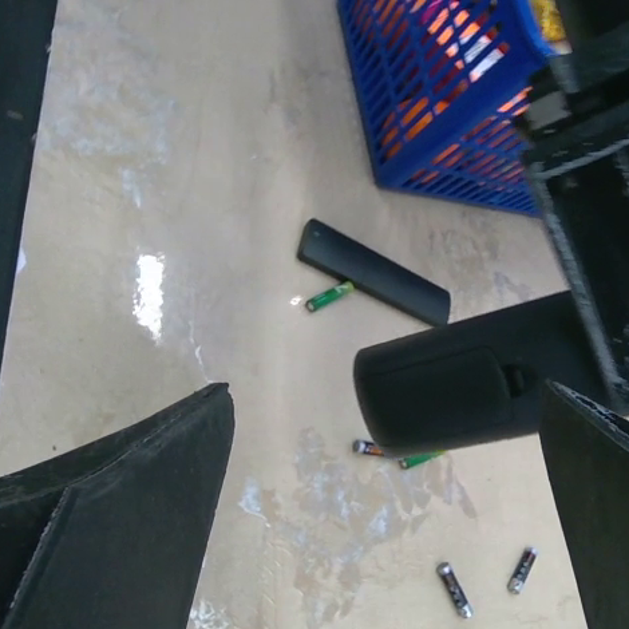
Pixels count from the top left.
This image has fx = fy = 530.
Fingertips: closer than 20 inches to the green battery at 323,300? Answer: yes
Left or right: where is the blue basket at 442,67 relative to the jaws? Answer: right
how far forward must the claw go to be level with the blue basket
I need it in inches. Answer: around 13.3 inches
